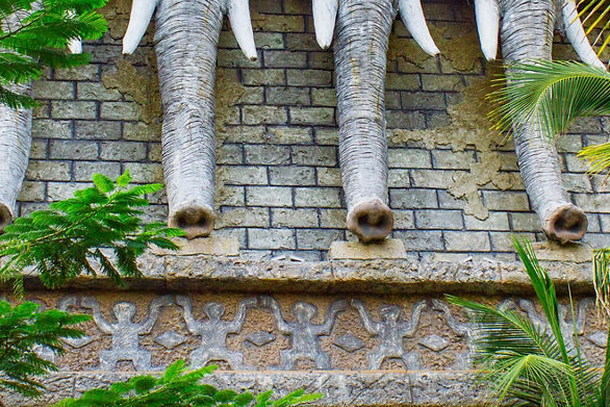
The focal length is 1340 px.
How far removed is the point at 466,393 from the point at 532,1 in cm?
305

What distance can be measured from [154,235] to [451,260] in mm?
2255

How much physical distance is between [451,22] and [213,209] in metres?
2.64

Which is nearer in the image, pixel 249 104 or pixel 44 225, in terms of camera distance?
pixel 44 225

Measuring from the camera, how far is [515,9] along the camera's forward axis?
8.72 metres

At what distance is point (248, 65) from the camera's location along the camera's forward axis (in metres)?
9.02

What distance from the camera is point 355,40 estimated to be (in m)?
8.42

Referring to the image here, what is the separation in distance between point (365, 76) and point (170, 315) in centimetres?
215

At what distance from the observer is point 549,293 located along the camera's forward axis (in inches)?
264

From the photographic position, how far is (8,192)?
24.5 feet

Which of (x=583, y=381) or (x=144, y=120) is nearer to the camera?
(x=583, y=381)

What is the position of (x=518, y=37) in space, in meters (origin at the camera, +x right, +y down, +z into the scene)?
(1.38, -1.07, 8.65)

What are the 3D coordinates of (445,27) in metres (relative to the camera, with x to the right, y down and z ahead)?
(0.99, -1.25, 9.47)

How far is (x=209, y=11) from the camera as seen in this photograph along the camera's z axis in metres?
8.33

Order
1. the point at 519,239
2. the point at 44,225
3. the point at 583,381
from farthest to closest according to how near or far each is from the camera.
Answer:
the point at 519,239
the point at 583,381
the point at 44,225

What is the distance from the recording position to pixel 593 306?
752 centimetres

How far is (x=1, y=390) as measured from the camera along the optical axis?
6.45 m

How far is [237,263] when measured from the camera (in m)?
7.17

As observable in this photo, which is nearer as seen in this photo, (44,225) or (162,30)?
(44,225)

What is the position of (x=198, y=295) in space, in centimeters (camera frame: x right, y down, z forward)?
(-56, 48, 714)

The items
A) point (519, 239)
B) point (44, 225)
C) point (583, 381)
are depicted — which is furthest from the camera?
point (519, 239)

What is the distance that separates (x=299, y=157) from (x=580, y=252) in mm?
1873

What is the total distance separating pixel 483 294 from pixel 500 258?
0.57 m
